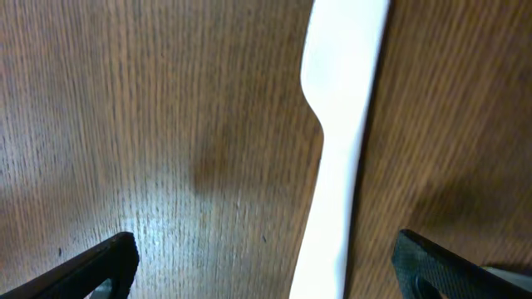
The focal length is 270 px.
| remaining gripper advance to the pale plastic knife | 2.1 centimeters |
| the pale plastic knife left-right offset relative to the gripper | Right 2.5 centimeters |
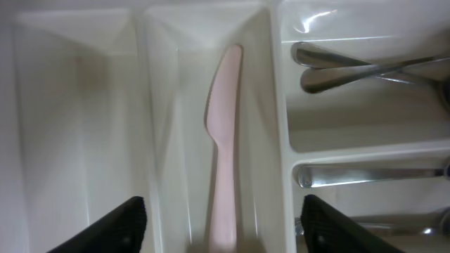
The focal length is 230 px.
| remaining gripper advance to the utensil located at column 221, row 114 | 10.0 centimeters |
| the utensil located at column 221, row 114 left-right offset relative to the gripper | Left 0.3 centimeters |
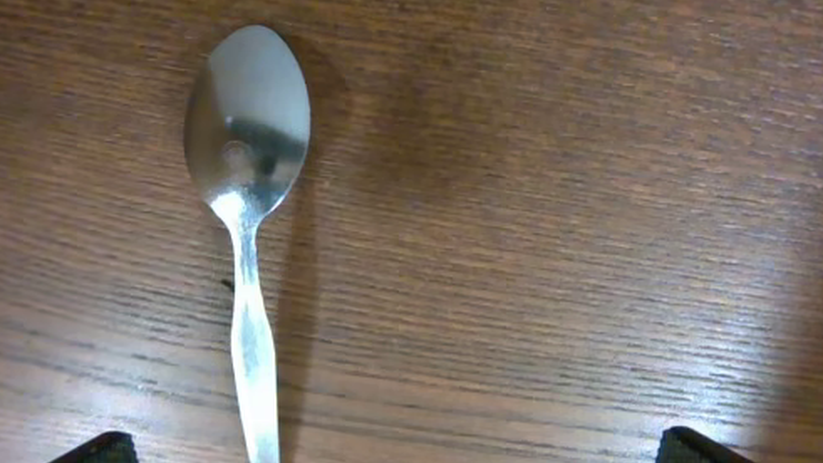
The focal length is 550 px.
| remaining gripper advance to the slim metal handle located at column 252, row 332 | 4.6 centimeters |
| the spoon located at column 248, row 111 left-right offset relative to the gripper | Left 3.3 centimeters |
